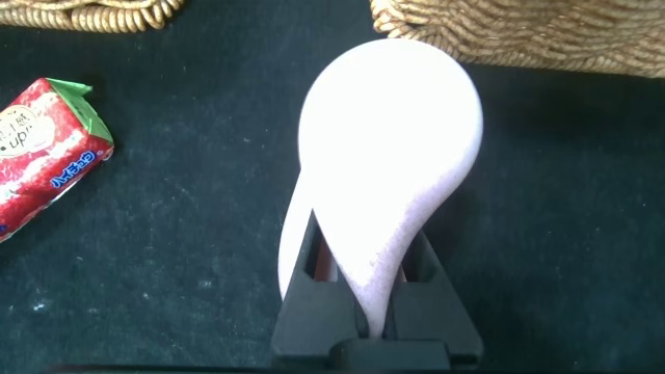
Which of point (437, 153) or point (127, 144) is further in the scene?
point (127, 144)

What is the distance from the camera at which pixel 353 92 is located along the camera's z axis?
0.082 meters

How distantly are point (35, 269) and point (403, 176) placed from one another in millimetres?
146

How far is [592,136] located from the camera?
5.06 inches

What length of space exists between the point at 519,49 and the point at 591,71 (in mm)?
36

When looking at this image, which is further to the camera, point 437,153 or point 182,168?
point 182,168

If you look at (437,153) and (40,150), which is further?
(40,150)

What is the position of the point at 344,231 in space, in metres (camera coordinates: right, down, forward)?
(0.003, 0.010, 0.080)

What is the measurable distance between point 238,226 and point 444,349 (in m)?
0.088

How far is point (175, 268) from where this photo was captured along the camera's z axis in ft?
0.427

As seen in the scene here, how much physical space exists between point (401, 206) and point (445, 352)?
0.105 ft

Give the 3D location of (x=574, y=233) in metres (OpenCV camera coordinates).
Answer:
(0.094, 0.016, 0.129)

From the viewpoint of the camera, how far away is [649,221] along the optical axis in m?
0.129

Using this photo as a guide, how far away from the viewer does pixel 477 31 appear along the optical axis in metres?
0.110

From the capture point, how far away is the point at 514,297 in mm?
130

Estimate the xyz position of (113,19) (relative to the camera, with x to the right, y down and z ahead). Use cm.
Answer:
(-7.9, -6.3, 12.2)

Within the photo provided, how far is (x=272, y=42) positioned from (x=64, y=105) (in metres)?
0.076

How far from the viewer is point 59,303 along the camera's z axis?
5.15 inches

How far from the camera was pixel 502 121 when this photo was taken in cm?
12.9

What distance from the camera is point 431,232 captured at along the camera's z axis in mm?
130
